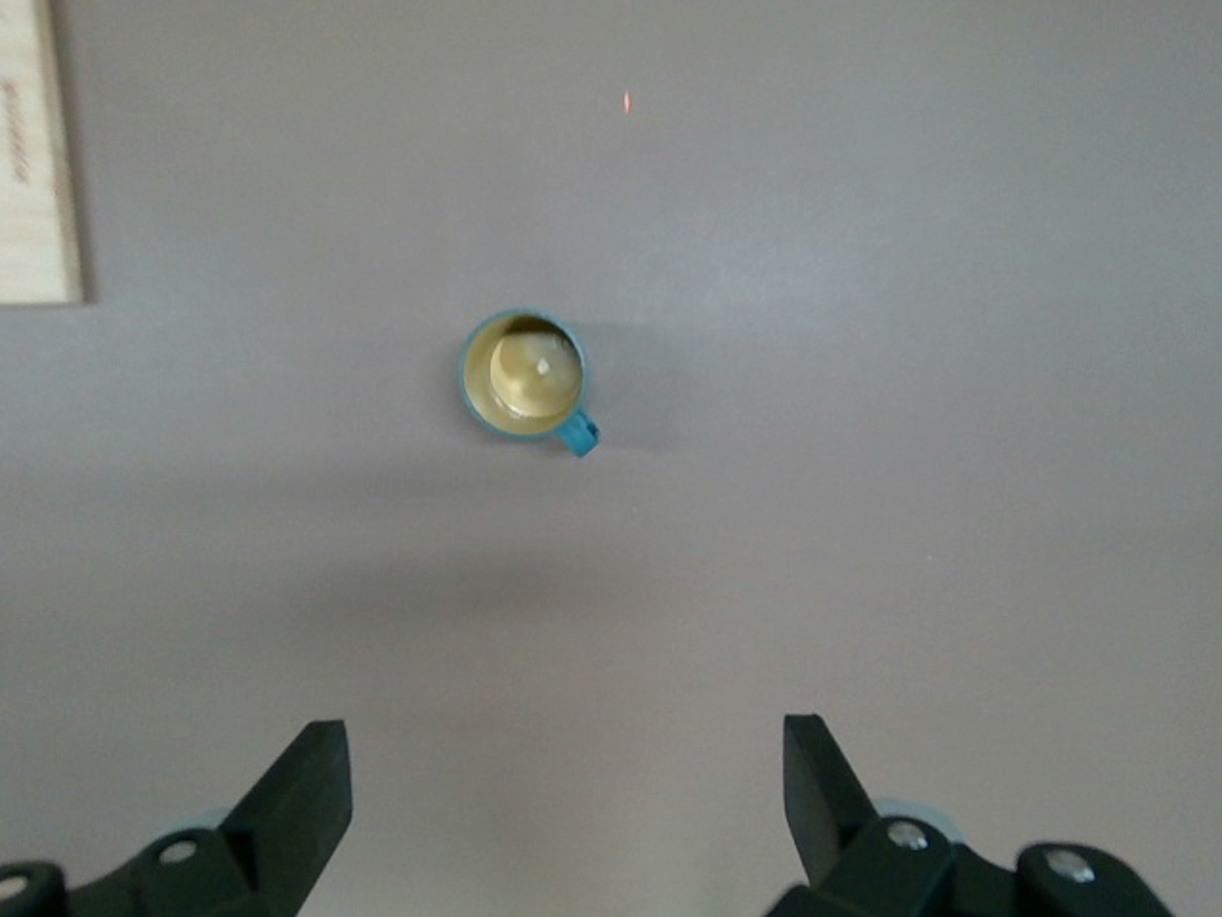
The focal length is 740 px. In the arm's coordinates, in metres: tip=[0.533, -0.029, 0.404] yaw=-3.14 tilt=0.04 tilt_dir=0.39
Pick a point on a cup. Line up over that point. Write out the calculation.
Cup: at (526, 377)
Where the gripper would land: (614, 468)
Gap right in the image ≈ -0.067 m
Gap up in the image ≈ 0.071 m
Image right, in the arm's axes = (cos(yaw), sin(yaw)) = (cos(-3.14), sin(-3.14)) = (-1.000, -0.002)
Image up, in the arm's axes = (-sin(yaw), cos(yaw)) = (0.002, -1.000)
Move = gap right · image right + gap up · image up = -0.067 · (-1.000, -0.002) + 0.071 · (0.002, -1.000) = (0.067, -0.071) m
Target = tip + move = (0.533, -0.029) + (0.067, -0.071) = (0.600, -0.100) m
Distance to move = √(0.067² + (-0.071)²) = 0.098 m
Lined up already (within 0.02 m)? 0.098 ≥ 0.02, so no
